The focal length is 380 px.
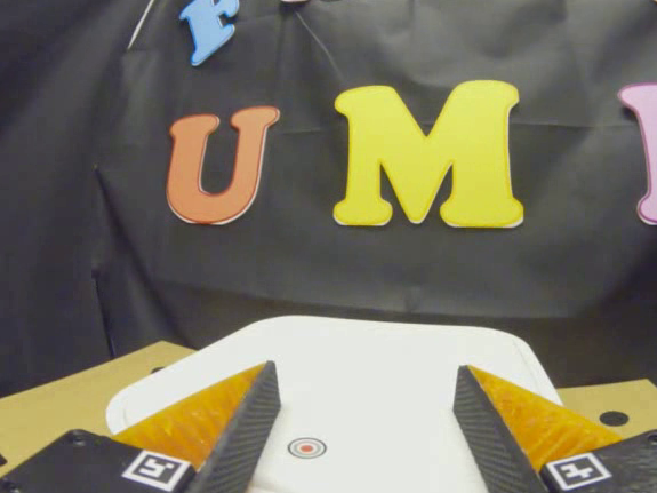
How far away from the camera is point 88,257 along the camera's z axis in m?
0.896

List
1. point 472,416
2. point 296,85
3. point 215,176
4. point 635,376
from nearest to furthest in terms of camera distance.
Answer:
1. point 472,416
2. point 635,376
3. point 296,85
4. point 215,176

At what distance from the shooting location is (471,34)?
21.91 inches

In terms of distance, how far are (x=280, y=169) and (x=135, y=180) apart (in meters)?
0.458

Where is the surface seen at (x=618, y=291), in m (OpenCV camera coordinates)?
(0.496, 0.097, 0.477)

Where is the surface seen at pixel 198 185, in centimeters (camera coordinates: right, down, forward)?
(-30.8, -15.6, 80.3)

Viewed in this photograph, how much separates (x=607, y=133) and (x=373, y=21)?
54.0 centimetres

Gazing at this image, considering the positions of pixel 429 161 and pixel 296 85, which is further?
pixel 296 85

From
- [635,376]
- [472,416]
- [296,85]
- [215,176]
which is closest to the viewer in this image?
[472,416]

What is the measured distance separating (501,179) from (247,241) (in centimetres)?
52.4

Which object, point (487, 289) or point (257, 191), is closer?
point (487, 289)

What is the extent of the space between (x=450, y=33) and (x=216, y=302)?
2.723 ft

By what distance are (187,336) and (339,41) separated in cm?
87.6

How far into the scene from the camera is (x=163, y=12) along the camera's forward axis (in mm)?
887

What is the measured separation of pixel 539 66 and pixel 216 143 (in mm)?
711

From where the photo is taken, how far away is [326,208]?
0.699 m

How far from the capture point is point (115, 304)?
3.066ft

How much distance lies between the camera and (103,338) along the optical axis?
927mm

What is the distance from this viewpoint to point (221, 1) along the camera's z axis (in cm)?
79.2

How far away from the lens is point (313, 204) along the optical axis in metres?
0.707

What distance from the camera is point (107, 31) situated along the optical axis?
83.4 cm

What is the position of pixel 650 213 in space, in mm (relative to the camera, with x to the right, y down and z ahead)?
(541, -56, 433)
